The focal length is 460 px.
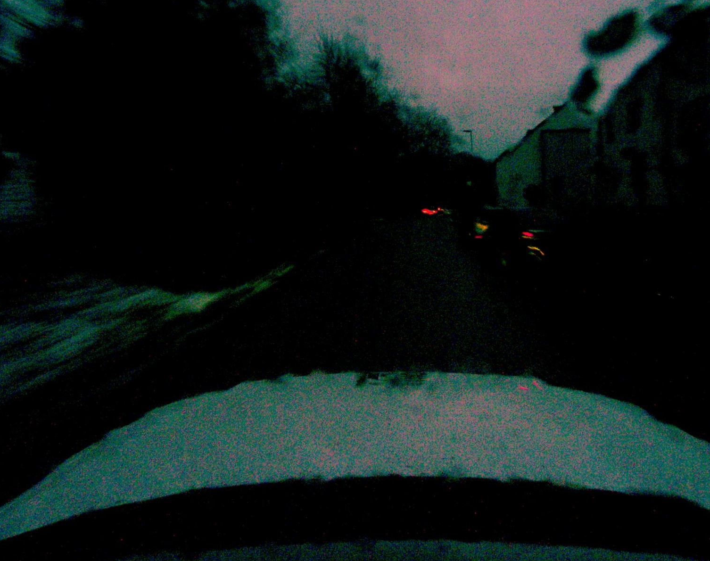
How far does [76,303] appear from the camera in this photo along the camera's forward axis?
20.0 ft

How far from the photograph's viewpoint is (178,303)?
658 centimetres

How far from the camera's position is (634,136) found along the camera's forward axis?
68.1 feet

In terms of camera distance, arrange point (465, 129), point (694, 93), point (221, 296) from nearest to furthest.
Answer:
point (221, 296)
point (694, 93)
point (465, 129)

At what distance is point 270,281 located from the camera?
362 inches

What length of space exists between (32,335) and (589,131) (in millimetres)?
40319

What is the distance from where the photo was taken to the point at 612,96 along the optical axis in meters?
22.7

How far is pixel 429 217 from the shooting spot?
65656mm

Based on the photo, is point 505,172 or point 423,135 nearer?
point 423,135

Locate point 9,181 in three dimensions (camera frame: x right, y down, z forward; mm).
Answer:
(-11382, -3276, 15516)

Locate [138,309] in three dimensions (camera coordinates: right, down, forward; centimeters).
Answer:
(-265, 32, 597)

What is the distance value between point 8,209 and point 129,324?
32.4ft

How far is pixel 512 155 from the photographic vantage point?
127 ft

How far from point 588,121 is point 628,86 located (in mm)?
17420

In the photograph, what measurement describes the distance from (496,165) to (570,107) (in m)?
8.01

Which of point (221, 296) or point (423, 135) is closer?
point (221, 296)

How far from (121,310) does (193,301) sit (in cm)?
105

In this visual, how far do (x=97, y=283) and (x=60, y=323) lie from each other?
5.76 ft

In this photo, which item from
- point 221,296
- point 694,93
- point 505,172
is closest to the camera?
point 221,296

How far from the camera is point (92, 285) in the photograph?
698 centimetres

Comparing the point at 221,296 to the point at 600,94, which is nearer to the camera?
the point at 221,296

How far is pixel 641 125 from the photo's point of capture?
20.0 meters

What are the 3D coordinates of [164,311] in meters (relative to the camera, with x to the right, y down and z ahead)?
(-2.36, 0.35, 6.03)
